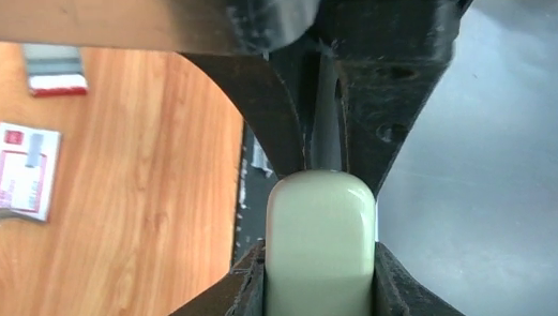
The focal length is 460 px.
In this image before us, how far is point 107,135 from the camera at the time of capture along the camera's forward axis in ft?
1.24

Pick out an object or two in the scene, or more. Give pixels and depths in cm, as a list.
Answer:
- small flat labelled box (20, 170): 33.7 cm

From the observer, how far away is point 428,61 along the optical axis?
8.7cm

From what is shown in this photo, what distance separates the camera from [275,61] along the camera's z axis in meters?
0.10

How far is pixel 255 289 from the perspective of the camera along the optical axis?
102 mm

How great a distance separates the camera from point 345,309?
0.354ft

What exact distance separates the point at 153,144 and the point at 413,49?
32.4cm

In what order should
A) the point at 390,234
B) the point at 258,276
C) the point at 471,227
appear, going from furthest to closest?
the point at 471,227 > the point at 390,234 > the point at 258,276

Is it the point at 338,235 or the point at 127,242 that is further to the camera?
the point at 127,242

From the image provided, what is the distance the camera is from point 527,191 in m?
0.50

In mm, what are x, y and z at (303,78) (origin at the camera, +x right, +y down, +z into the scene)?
(6, -19, 117)

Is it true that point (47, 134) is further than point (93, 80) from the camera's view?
No

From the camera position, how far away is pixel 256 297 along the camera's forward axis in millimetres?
101

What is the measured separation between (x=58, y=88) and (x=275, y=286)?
1.036ft

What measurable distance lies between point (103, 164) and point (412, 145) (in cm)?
28.9

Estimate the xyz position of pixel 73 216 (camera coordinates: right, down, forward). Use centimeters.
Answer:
(-14.7, 4.3, 34.7)

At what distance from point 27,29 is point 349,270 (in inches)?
3.21

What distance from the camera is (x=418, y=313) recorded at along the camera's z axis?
0.278ft
